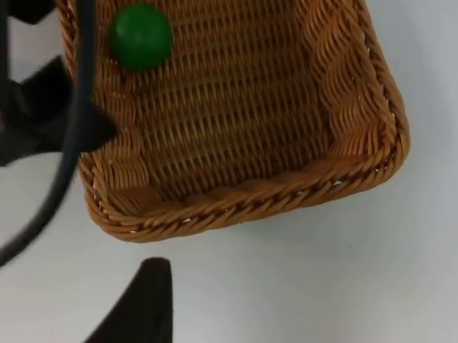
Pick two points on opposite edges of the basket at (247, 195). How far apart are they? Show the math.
Actual size ≈ 18.3 cm
Opposite edges: (95, 89), (398, 89)
Size in the image = 398 - 95 = 303 px
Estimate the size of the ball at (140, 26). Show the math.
Actual size ≈ 4.5 cm
Opposite edges: (140, 2), (140, 70)
Size in the image = 70 - 2 = 68 px
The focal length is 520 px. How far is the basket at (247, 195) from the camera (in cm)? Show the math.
Distance from the camera = focal length × actual size / size in the image = 520 × 18.3 / 303 = 31.4 cm
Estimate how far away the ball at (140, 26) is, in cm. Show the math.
Distance from the camera = focal length × actual size / size in the image = 520 × 4.5 / 68 = 34.4 cm
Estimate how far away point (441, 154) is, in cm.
35.8
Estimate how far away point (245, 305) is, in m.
0.338
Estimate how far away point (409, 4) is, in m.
0.389
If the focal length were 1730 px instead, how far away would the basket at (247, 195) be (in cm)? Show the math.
Distance from the camera = focal length × actual size / size in the image = 1730 × 18.3 / 303 = 104.5 cm
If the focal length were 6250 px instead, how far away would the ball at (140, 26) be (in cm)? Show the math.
Distance from the camera = focal length × actual size / size in the image = 6250 × 4.5 / 68 = 413.6 cm
